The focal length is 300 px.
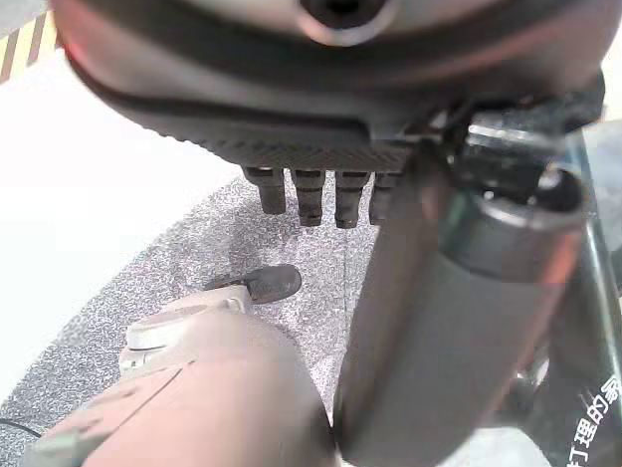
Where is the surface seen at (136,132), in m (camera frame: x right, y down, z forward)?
(-0.332, -0.192, 0.605)

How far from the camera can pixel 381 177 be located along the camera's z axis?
15.2 centimetres

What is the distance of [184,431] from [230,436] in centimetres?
1.7

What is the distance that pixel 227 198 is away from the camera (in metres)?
0.618

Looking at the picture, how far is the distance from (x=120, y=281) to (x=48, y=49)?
461 mm

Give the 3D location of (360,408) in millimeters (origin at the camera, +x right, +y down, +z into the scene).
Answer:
(14, 48, 80)

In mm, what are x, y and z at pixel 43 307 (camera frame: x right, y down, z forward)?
(-462, 128, 539)

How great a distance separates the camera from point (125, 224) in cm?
57.8

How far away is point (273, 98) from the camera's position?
0.184 feet

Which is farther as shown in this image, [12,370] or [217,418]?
[12,370]

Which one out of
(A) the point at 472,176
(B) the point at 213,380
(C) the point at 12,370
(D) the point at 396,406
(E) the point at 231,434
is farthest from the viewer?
(C) the point at 12,370

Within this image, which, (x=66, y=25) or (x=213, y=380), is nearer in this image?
(x=66, y=25)

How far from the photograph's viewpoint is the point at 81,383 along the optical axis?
1.747 ft

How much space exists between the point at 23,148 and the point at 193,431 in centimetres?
68.2

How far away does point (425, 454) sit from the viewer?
0.077 m

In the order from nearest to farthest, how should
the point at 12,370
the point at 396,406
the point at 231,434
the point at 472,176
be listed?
the point at 472,176 → the point at 396,406 → the point at 231,434 → the point at 12,370

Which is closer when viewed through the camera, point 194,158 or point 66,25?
point 66,25

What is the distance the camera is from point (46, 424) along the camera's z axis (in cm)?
51.3

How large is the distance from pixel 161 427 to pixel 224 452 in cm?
2.8

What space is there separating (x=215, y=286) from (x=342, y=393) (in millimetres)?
536

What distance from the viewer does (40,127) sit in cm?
57.0

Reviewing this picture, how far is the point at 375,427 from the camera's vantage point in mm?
78

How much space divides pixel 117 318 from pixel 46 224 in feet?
0.669
